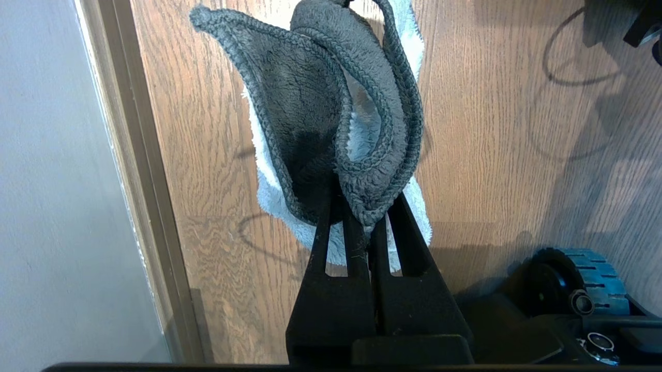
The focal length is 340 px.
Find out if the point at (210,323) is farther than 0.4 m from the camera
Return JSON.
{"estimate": true}
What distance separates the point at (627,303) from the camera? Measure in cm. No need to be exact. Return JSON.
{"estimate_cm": 42}
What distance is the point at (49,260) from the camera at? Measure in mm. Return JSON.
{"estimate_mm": 334}
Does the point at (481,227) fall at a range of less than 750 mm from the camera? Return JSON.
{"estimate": true}
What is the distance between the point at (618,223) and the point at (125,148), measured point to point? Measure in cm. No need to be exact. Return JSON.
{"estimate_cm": 71}
